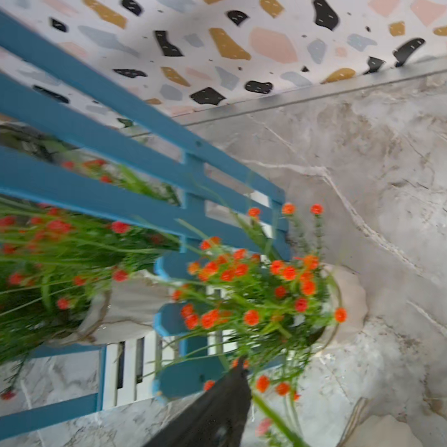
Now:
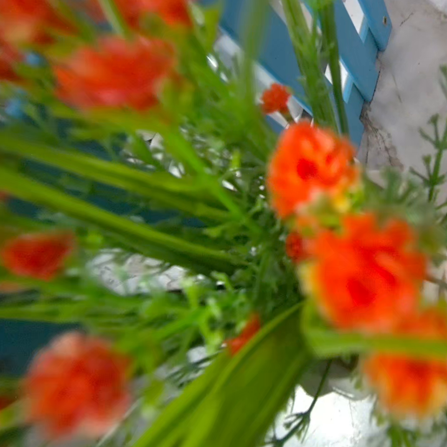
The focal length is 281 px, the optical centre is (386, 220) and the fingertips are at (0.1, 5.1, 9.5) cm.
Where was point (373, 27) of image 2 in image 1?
[273, 198]
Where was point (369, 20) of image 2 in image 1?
[270, 197]
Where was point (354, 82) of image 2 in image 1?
[275, 228]
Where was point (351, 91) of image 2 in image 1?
[276, 232]
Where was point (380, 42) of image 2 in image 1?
[280, 201]
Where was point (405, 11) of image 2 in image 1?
[287, 181]
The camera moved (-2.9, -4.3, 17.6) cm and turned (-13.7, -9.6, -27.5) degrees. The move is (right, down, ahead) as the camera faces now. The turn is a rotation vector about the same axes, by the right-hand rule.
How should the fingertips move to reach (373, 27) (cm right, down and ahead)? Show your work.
Match in image 1: (273, 198)
Lens distortion: small, but non-square pixels can throw off triangulation
Depth: about 19.0 cm
Right of the camera: about -0.9 cm
Down from the camera: about -12.2 cm
From the fingertips = (right, down, depth) - fingertips = (-0.9, -12.2, 19.0) - (0.1, 5.1, 9.5) = (-1.0, -17.3, 9.5) cm
Between the fingers? no
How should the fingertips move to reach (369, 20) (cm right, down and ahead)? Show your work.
Match in image 1: (270, 197)
Lens distortion: small, but non-square pixels can throw off triangulation
Depth: about 18.5 cm
Right of the camera: about -1.1 cm
Down from the camera: about -12.3 cm
From the fingertips = (right, down, depth) - fingertips = (-1.1, -12.3, 18.5) - (0.1, 5.1, 9.5) = (-1.2, -17.4, 9.0) cm
Between the fingers? no
